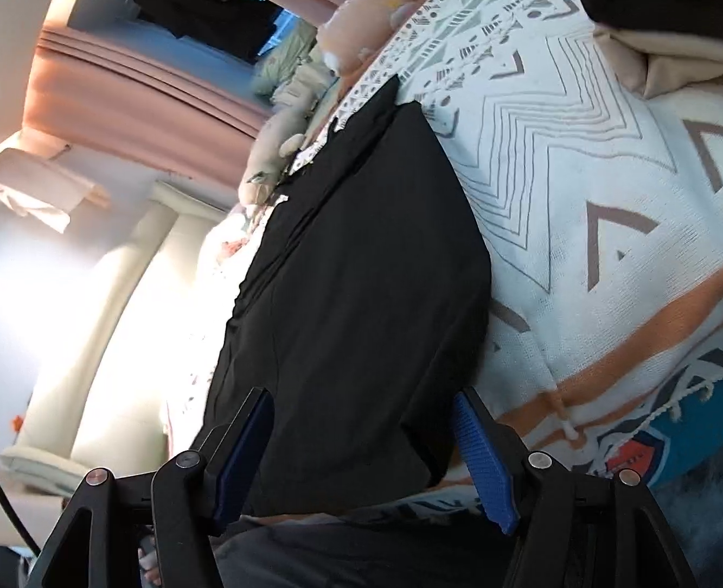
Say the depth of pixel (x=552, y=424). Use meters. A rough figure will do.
~0.11 m
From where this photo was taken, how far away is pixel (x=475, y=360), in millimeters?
~138 mm
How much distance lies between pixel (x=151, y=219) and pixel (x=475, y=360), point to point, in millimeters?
~1999 mm
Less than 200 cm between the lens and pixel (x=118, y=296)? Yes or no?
yes
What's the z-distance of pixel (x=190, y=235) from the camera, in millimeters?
~1700 mm
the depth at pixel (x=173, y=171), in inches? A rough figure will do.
~66 in
